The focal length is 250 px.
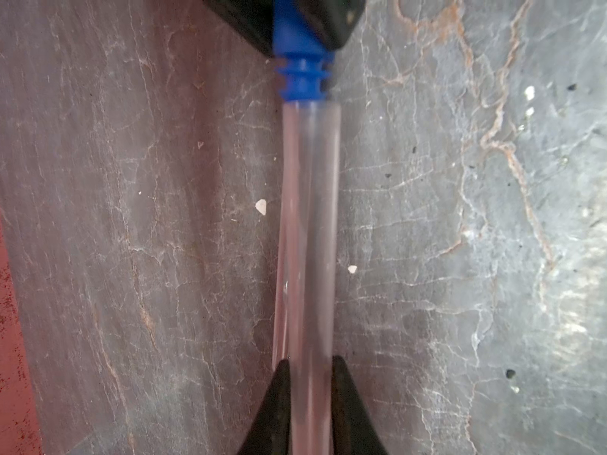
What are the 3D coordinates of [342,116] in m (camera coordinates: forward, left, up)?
(0.122, -0.019, 0.050)

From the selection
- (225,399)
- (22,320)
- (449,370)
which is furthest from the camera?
(22,320)

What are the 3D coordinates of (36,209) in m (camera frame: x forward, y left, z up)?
(0.321, 0.323, 0.021)

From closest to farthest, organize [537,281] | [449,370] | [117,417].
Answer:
[537,281]
[449,370]
[117,417]

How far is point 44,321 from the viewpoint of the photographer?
372mm

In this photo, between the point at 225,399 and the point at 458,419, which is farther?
the point at 225,399

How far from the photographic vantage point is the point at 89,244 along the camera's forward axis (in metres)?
0.268

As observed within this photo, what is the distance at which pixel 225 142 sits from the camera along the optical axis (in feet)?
0.525

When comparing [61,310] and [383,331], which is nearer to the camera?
[383,331]

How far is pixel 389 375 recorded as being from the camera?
0.132 m

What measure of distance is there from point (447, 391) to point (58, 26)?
38.4 cm

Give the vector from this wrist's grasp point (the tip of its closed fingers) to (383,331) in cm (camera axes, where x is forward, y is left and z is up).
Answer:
(3.4, -3.7, 0.1)

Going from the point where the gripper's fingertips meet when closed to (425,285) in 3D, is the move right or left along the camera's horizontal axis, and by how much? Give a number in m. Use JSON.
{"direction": "right", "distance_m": 0.053}

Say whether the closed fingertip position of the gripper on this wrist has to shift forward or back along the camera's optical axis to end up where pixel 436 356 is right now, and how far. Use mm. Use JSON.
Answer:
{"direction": "forward", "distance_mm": 23}

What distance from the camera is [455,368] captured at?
115 millimetres

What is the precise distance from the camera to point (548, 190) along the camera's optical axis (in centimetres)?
9.0

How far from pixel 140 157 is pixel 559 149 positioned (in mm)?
249

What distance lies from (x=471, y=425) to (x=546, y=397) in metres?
0.033

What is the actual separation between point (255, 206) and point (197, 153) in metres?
0.056

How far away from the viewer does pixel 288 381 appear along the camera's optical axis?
83 mm

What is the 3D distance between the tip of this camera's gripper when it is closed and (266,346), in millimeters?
84

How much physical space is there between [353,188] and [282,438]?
3.75 inches

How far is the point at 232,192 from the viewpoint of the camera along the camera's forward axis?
16.4cm

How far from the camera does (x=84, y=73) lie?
22.3 cm

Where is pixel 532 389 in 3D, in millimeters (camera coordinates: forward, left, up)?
(102, -94, -62)

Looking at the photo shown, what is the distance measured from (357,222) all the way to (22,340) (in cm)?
60.6

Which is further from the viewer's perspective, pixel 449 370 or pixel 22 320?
pixel 22 320
